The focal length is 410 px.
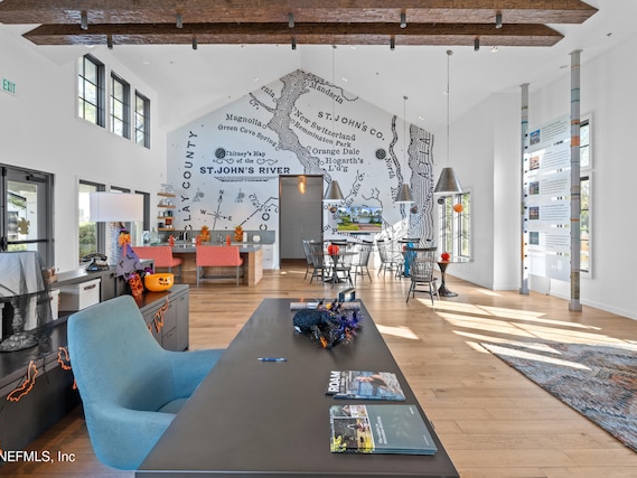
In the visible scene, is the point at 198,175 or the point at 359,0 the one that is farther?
the point at 198,175

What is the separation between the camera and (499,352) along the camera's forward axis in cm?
404

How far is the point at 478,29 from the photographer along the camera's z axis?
4954 mm

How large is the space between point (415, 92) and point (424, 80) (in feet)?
2.51

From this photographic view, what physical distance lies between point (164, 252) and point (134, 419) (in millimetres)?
6954

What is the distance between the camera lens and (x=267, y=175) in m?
11.1

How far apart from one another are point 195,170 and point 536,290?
28.1 feet

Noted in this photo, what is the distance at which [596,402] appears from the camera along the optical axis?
2912 millimetres

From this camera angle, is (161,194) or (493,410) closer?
(493,410)

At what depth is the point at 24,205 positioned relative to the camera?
544cm

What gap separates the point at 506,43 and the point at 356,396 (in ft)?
17.9

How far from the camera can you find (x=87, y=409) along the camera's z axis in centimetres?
144

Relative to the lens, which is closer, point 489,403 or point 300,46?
point 489,403

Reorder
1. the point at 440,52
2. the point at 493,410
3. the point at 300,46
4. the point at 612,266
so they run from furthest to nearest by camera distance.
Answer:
the point at 300,46
the point at 440,52
the point at 612,266
the point at 493,410

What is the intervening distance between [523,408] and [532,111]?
21.2ft

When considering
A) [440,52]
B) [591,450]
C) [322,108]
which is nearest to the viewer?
[591,450]

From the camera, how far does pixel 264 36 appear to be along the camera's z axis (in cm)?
504

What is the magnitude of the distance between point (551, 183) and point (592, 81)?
5.39 ft

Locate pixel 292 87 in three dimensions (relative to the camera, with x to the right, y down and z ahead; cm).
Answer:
(-71, -413, 1105)

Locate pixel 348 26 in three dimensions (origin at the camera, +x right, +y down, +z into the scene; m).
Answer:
(0.37, -2.59, 4.94)

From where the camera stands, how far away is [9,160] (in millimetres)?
4965

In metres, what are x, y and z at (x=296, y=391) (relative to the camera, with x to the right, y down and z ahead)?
(-0.07, 0.49, 1.31)

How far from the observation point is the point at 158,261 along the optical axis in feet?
25.8
